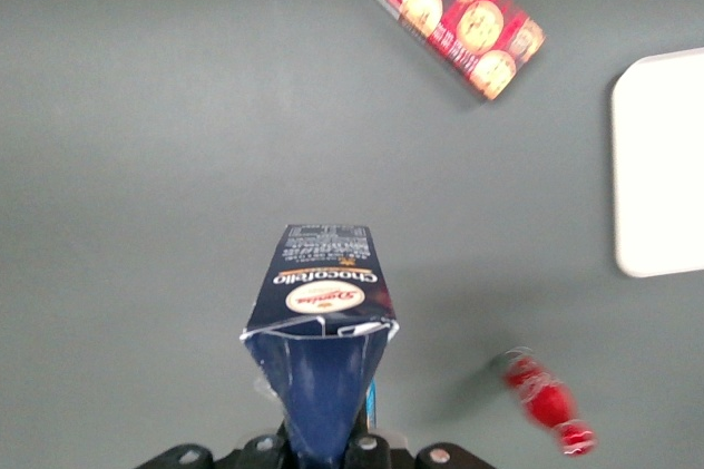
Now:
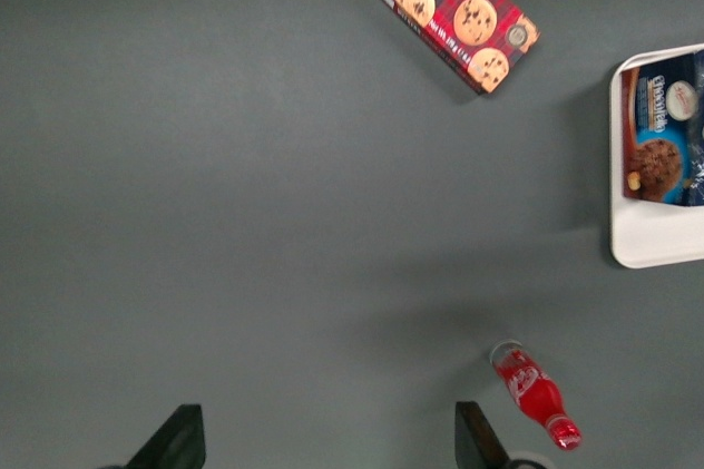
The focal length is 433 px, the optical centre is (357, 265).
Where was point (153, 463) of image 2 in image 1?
on the gripper
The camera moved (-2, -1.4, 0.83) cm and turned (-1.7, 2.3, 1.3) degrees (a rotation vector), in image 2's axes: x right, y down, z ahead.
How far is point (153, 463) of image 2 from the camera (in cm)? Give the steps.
Same point in image 1: it moves with the camera, so can't triangulate
Estimated depth ≈ 11.5 cm
